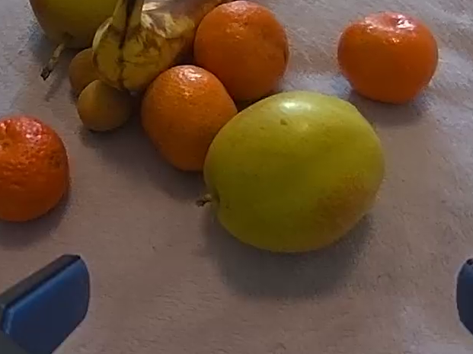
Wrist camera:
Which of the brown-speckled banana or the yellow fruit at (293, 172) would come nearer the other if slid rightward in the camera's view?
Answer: The brown-speckled banana
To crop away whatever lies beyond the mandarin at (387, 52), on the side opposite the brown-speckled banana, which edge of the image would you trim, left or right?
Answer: Right
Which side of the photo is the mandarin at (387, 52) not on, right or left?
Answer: Left
